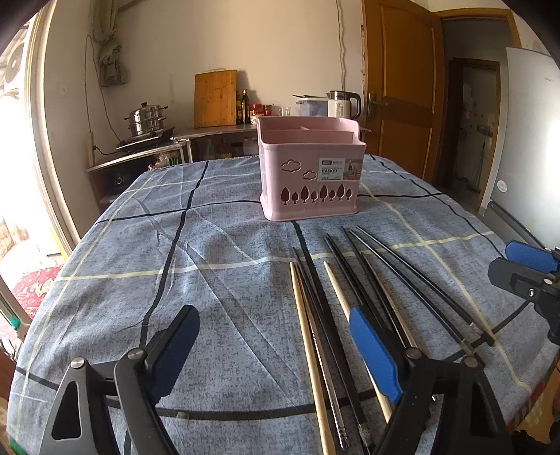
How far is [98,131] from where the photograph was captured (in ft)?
3.565

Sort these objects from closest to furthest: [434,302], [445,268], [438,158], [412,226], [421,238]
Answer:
[434,302], [445,268], [421,238], [412,226], [438,158]

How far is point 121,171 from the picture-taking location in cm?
122.6

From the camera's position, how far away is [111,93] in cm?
115.1

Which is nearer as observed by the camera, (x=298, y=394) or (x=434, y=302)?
(x=298, y=394)

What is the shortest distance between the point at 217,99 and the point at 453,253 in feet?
5.371

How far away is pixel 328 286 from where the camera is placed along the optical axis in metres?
0.210

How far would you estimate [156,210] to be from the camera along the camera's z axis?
354mm

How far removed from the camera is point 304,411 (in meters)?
0.109

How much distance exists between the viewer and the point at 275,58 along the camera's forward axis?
1.329m

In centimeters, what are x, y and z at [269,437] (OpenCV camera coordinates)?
(-0.6, 12.9, 9.3)

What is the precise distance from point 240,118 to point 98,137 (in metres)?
1.068

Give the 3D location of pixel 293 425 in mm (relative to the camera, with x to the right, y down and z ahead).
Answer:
(10, 124, 100)

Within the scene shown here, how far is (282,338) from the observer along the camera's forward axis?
161 millimetres

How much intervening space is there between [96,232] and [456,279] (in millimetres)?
551

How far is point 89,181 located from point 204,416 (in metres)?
1.614

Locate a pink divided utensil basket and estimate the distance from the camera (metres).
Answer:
(309,170), 0.293 metres

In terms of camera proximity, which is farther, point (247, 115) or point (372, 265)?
point (247, 115)
